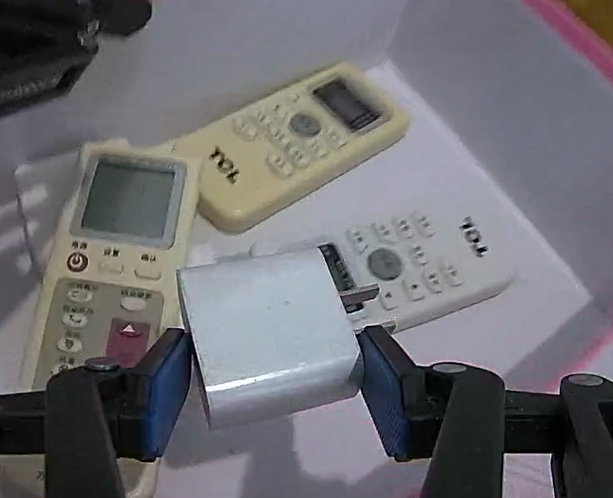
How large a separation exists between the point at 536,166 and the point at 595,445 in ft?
0.824

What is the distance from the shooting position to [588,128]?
0.265 metres

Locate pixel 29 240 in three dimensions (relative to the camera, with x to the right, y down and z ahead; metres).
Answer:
(-0.118, -0.002, 0.247)

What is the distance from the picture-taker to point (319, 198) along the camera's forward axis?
30.6 cm

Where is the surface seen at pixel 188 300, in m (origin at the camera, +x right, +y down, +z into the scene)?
(-0.027, 0.012, 0.141)

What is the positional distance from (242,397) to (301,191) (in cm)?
17.4

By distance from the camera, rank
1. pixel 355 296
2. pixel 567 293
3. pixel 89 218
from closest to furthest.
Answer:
pixel 89 218
pixel 355 296
pixel 567 293

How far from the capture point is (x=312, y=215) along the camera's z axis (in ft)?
0.981

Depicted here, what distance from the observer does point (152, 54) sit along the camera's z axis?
251 millimetres

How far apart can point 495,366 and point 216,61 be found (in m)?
0.192

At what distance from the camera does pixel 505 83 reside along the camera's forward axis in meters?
0.297

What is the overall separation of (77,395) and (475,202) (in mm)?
270

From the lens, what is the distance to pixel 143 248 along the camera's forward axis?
22.5 cm

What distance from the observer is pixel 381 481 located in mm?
236

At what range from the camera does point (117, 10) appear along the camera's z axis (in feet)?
0.674

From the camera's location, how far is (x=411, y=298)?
26.7 centimetres

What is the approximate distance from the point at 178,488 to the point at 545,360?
0.177m

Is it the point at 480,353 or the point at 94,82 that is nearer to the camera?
the point at 94,82

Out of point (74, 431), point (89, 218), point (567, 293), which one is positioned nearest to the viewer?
point (74, 431)

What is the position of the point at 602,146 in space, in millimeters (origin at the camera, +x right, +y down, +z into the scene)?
(137, -45, 261)

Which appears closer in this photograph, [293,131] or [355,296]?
[355,296]

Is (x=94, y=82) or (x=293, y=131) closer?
(x=94, y=82)

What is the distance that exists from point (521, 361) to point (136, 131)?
0.699 feet
